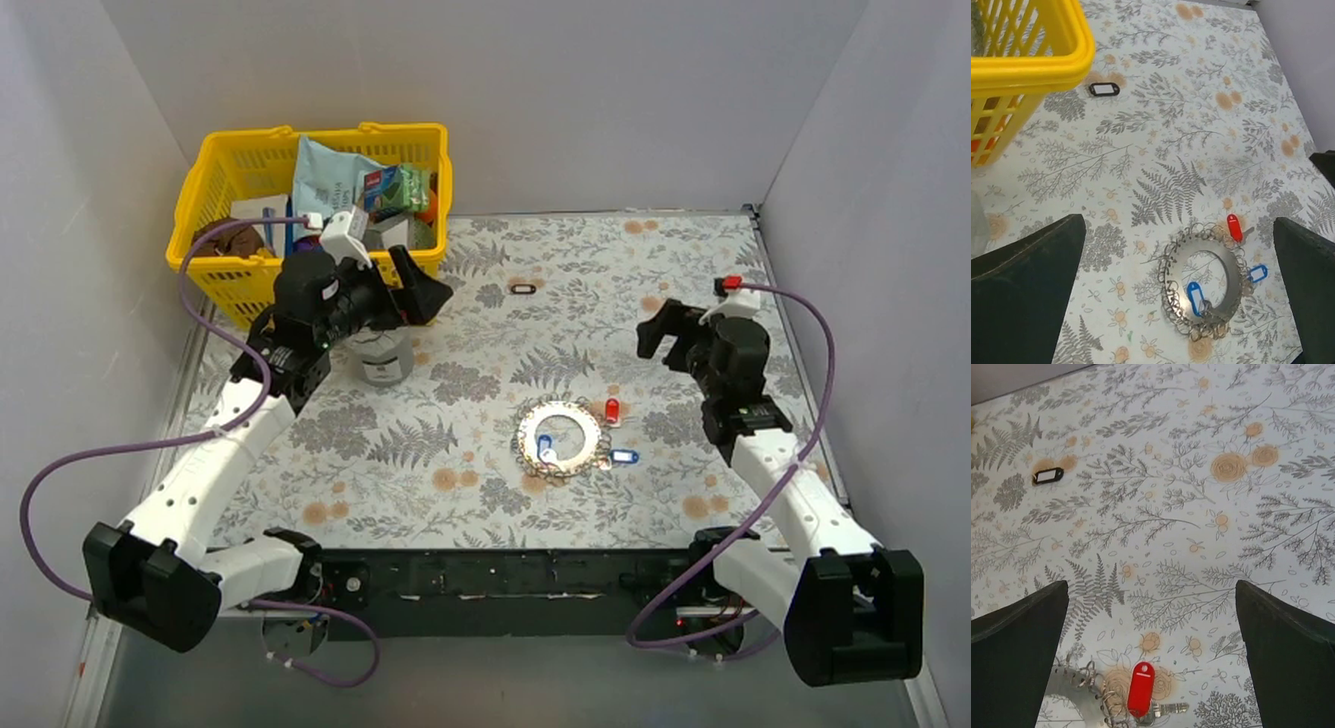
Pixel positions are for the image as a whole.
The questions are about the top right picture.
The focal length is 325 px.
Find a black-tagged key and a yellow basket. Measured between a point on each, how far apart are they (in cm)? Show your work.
Black-tagged key: at (1104, 90), depth ≈ 48.7 cm
Yellow basket: at (1047, 61), depth ≈ 18.3 cm
Difference across the image ≈ 8.1 cm
Depth difference = 48.7 - 18.3 = 30.4 cm
Distance = √(difference across the image² + depth difference²) = √(8.1² + 30.4²) = 31.5 cm
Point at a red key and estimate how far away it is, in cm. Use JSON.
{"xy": [1234, 228], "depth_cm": 54.5}
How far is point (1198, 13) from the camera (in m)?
0.678
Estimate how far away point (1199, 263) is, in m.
0.489
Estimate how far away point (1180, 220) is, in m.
0.494
